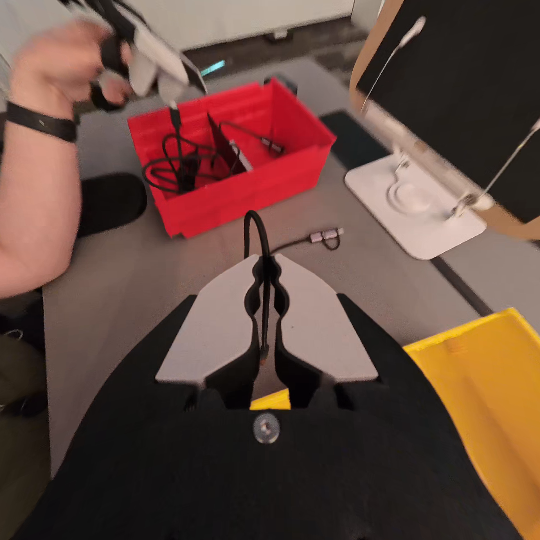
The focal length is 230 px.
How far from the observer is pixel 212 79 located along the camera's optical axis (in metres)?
2.037

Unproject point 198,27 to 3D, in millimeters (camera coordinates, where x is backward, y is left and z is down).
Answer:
(-2101, 666, -2249)

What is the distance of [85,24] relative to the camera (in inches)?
10.09

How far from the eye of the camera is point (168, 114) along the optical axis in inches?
15.73

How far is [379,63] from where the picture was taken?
0.309 m

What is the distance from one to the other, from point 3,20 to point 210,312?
3.025m

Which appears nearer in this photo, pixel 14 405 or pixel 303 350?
pixel 303 350

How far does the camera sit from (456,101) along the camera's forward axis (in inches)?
9.91

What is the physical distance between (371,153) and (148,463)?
582 mm

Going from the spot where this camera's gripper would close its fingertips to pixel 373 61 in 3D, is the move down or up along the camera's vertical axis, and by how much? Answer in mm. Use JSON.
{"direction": "up", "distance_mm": 284}

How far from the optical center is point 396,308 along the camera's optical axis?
0.338 m

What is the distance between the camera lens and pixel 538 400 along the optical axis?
0.228 meters

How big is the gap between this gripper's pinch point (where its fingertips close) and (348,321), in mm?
74

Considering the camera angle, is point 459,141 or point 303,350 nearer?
point 303,350

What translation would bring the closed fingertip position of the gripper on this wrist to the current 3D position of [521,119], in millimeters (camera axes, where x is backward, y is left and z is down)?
(-72, -242, -137)

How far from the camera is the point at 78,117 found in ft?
1.811

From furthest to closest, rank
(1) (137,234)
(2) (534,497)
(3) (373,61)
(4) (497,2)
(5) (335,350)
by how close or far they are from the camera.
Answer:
(1) (137,234) > (3) (373,61) > (2) (534,497) > (4) (497,2) > (5) (335,350)

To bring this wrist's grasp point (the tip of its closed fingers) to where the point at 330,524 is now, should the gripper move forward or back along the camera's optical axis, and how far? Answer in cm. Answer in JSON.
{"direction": "back", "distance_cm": 10.7}

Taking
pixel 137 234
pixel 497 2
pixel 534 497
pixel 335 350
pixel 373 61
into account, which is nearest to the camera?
pixel 335 350

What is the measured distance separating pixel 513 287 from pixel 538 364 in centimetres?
18.7

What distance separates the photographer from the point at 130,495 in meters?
0.041

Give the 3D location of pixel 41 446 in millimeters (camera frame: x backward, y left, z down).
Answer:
(-335, 338, 261)

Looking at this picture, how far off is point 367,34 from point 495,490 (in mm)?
3625

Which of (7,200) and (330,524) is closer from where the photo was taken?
(330,524)

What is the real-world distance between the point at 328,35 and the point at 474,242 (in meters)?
3.228

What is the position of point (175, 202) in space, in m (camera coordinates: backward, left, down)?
(-0.307, 0.128, -0.091)

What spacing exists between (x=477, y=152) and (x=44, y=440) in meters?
0.688
